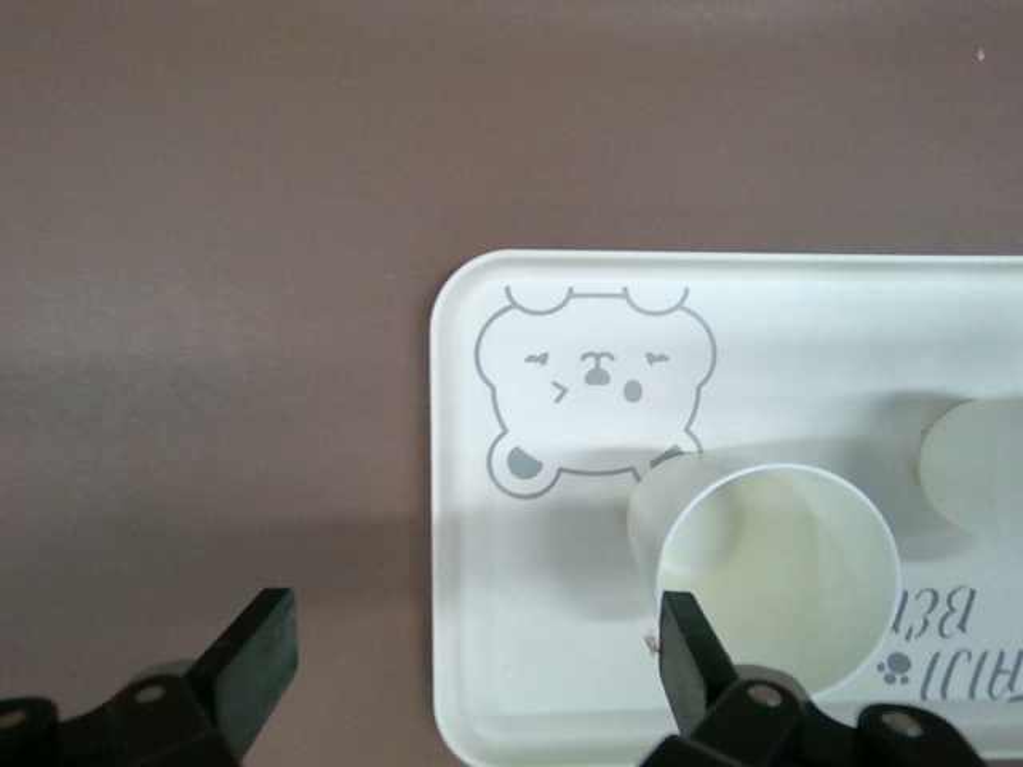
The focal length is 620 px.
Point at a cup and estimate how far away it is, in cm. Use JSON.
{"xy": [787, 555], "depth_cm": 24.5}
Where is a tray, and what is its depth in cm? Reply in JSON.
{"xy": [584, 368], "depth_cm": 26.5}
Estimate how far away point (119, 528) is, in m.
0.259
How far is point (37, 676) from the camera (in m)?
0.259
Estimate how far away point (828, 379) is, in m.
0.271
